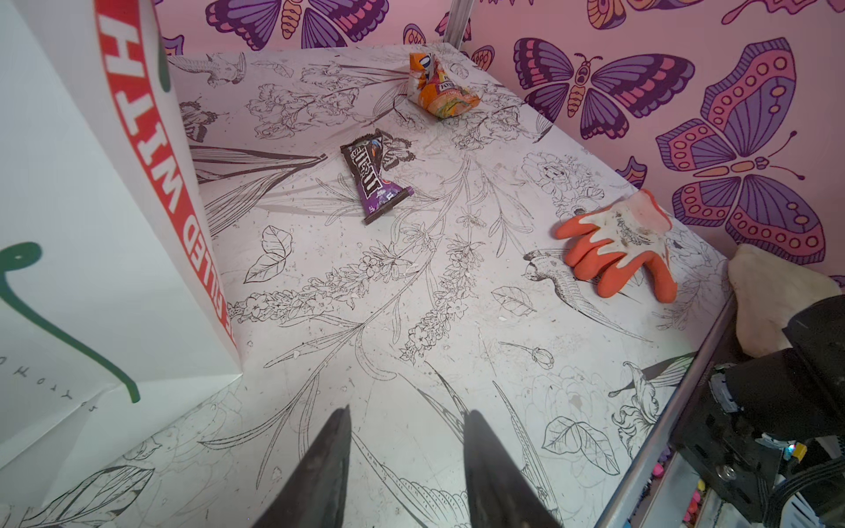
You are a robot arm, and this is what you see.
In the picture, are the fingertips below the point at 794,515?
No.
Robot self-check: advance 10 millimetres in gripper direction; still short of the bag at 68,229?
yes
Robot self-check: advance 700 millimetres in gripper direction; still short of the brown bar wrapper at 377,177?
no
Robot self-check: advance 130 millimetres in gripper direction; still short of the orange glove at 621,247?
yes
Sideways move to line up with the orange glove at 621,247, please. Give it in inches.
10.7 inches to the right.
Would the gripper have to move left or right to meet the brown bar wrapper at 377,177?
Going by the photo, left.
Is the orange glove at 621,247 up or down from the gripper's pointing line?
You'd move down.
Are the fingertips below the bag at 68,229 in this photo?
Yes.
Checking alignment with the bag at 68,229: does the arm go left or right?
Left, that's it.
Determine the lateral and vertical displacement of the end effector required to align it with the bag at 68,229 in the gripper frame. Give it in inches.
It's 4.6 inches to the left and 2.0 inches up in the gripper's frame.
